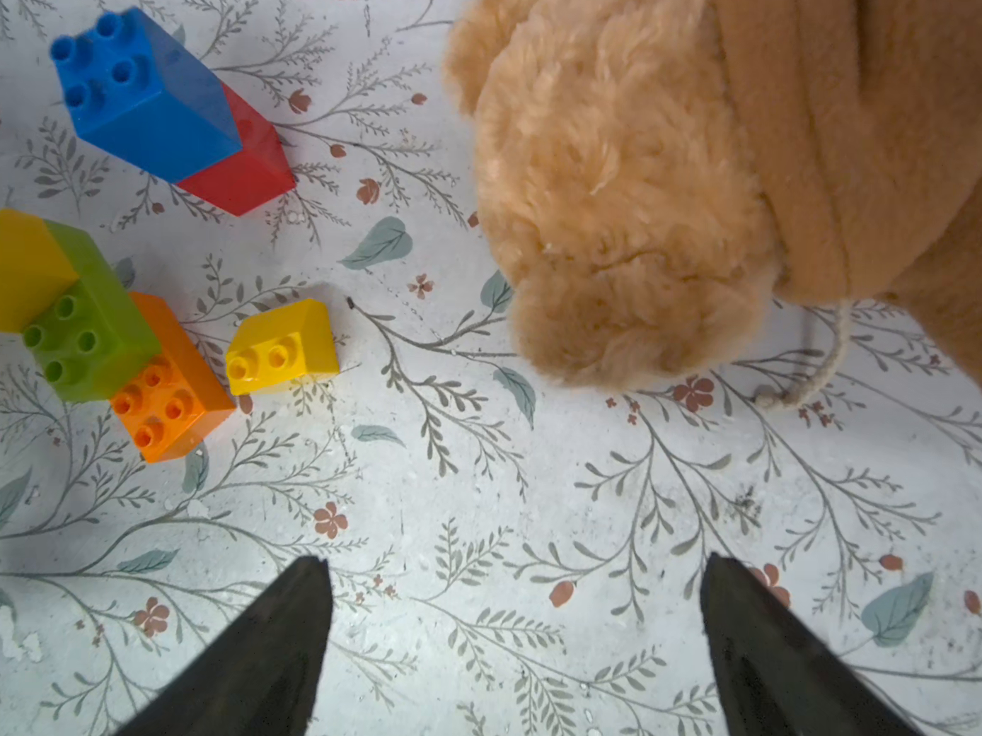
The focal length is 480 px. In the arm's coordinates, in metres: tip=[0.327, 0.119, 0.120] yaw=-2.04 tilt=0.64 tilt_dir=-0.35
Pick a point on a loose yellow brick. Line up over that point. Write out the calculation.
Loose yellow brick: pixel (279, 346)
Spot straight below the gripper: (543, 492)
Error right in the picture ~ -0.099 m
Error up in the picture ~ 0.054 m
Picture right, in the arm's axes = (cos(yaw), sin(yaw)) = (cos(-2.04), sin(-2.04)) = (-0.452, -0.892)
Picture up, in the arm's axes = (-sin(yaw), cos(yaw)) = (0.892, -0.452)
Move = error right * picture right + error up * picture up = -0.099 * (-0.452, -0.892) + 0.054 * (0.892, -0.452) = (0.093, 0.064) m
New position = tip + move = (0.327, 0.119) + (0.093, 0.064) = (0.420, 0.183) m
Distance to move = sqrt(0.093**2 + 0.064**2) = 0.113 m
Lined up before the move (within 0.02 m)? 0.113 >= 0.02, so no
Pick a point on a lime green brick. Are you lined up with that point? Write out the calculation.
Lime green brick: pixel (90, 337)
Spot straight below the gripper: (543, 492)
Error right in the picture ~ -0.173 m
Error up in the picture ~ 0.057 m
Picture right, in the arm's axes = (cos(yaw), sin(yaw)) = (cos(-2.04), sin(-2.04)) = (-0.452, -0.892)
Picture up, in the arm's axes = (-sin(yaw), cos(yaw)) = (0.892, -0.452)
Move = error right * picture right + error up * picture up = -0.173 * (-0.452, -0.892) + 0.057 * (0.892, -0.452) = (0.129, 0.129) m
New position = tip + move = (0.327, 0.119) + (0.129, 0.129) = (0.456, 0.248) m
Distance to move = sqrt(0.129**2 + 0.129**2) = 0.182 m
Lined up (within 0.02 m)? 0.182 >= 0.02, so no
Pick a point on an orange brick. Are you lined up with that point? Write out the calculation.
Orange brick: pixel (175, 401)
Spot straight below the gripper: (543, 492)
Error right in the picture ~ -0.149 m
Error up in the picture ~ 0.035 m
Picture right, in the arm's axes = (cos(yaw), sin(yaw)) = (cos(-2.04), sin(-2.04)) = (-0.452, -0.892)
Picture up, in the arm's axes = (-sin(yaw), cos(yaw)) = (0.892, -0.452)
Move = error right * picture right + error up * picture up = -0.149 * (-0.452, -0.892) + 0.035 * (0.892, -0.452) = (0.099, 0.117) m
New position = tip + move = (0.327, 0.119) + (0.099, 0.117) = (0.426, 0.236) m
Distance to move = sqrt(0.099**2 + 0.117**2) = 0.153 m
Lined up (within 0.02 m)? 0.153 >= 0.02, so no
